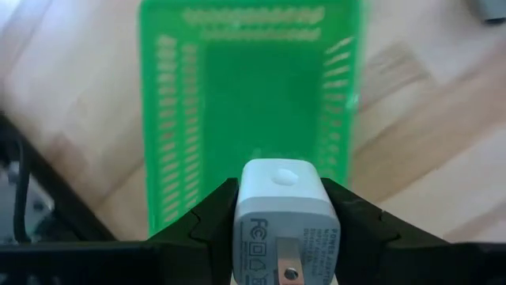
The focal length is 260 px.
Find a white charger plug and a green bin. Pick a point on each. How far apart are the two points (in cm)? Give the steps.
White charger plug: at (278, 222), depth ≈ 7.5 cm
Green bin: at (249, 103), depth ≈ 18.6 cm
Difference in the image plane ≈ 5.4 cm
Depth difference = 18.6 − 7.5 = 11.1 cm
Straight-line distance = √(difference in the image plane² + depth difference²) = √(5.4² + 11.1²) = 12.3 cm
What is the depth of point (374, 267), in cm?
6.2
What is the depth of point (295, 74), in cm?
17.6
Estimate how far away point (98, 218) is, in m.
0.23
